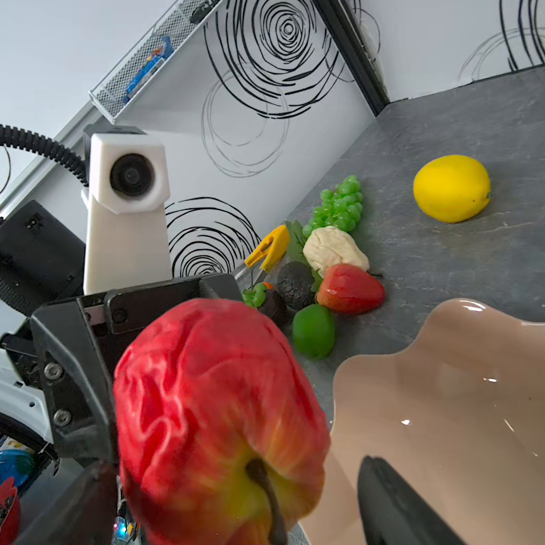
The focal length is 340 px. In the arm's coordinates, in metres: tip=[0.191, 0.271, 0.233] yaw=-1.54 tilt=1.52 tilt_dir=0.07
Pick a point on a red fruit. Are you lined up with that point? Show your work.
Red fruit: pixel (221, 416)
Spot straight below the gripper: (231, 475)
Error right in the picture: about 0.014 m, ignoring height (the point only appears left of the landing spot because of the viewpoint)
Error up in the picture: about -0.002 m
Picture right, in the arm's axes = (cos(yaw), sin(yaw)) = (cos(-1.54), sin(-1.54)) = (0.031, -1.000)
Picture up, in the arm's axes = (-sin(yaw), cos(yaw)) = (1.000, 0.031)
Move = error right * picture right + error up * picture up = 0.014 * (0.031, -1.000) + (-0.002) * (1.000, 0.031) = (-0.002, -0.014) m
Goal = tip + move = (0.191, 0.271) + (-0.002, -0.014) = (0.189, 0.257) m
Length of the move = sqrt((-0.002)^2 + (-0.014)^2) = 0.014 m
Lined up (within 0.02 m)? 0.014 < 0.02, so yes
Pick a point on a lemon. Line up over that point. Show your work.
Lemon: pixel (453, 186)
Spot straight below the gripper: (231, 475)
Error right in the picture: about 0.177 m
Error up in the picture: about 0.312 m
Picture right, in the arm's axes = (cos(yaw), sin(yaw)) = (cos(-1.54), sin(-1.54)) = (0.031, -1.000)
Picture up, in the arm's axes = (-sin(yaw), cos(yaw)) = (1.000, 0.031)
Move = error right * picture right + error up * picture up = 0.177 * (0.031, -1.000) + 0.312 * (1.000, 0.031) = (0.317, -0.167) m
Goal = tip + move = (0.191, 0.271) + (0.317, -0.167) = (0.508, 0.104) m
Length of the move = sqrt(0.317^2 + (-0.167)^2) = 0.358 m
Already lined up (within 0.02 m)? 0.358 >= 0.02, so no
